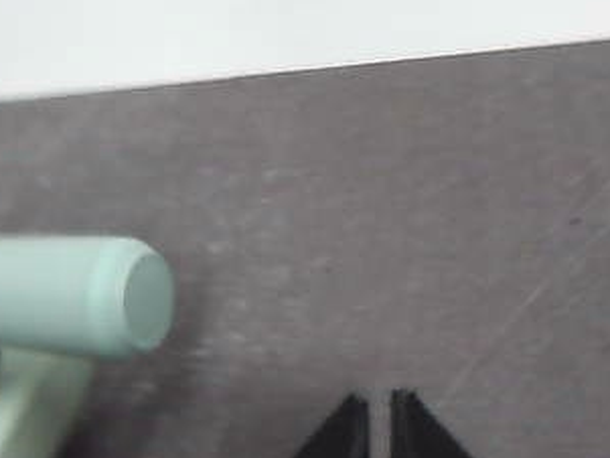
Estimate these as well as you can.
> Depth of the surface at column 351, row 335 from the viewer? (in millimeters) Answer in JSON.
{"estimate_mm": 399}
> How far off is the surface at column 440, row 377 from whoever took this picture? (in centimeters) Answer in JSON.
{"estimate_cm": 36.3}
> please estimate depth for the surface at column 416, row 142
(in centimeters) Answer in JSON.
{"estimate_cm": 57.4}
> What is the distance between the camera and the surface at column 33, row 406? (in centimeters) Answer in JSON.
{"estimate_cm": 30.5}
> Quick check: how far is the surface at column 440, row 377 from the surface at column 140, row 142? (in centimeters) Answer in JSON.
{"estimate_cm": 35.0}
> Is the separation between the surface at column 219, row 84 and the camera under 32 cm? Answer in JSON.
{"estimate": false}
